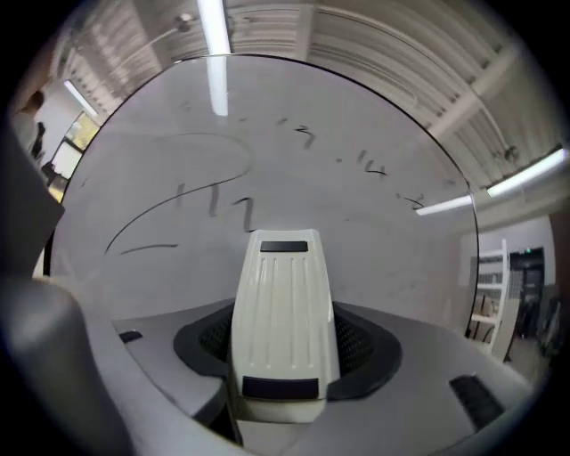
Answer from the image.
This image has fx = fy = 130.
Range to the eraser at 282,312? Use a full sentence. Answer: Seen from the camera, the eraser at 282,312 lies at a depth of 7.0 cm.
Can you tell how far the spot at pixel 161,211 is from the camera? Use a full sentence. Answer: The spot at pixel 161,211 sits 9.7 cm from the camera.
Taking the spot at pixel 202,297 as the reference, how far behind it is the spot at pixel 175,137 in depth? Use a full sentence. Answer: The spot at pixel 175,137 sits deeper in the scene than the spot at pixel 202,297, by 2.6 cm.
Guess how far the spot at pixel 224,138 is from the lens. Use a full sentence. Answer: The distance from the camera to the spot at pixel 224,138 is 12.0 cm.
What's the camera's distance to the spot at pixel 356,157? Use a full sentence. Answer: Looking through the camera, the spot at pixel 356,157 is about 13.6 cm away.
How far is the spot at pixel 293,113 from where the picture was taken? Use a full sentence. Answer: The spot at pixel 293,113 is at a depth of 13.9 cm.
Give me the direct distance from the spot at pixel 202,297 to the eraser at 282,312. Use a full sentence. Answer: In the real scene, the spot at pixel 202,297 and the eraser at 282,312 are separated by 6.5 cm, point to point.
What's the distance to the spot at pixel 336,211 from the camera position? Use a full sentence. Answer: The z-distance from the camera to the spot at pixel 336,211 is 11.7 cm.
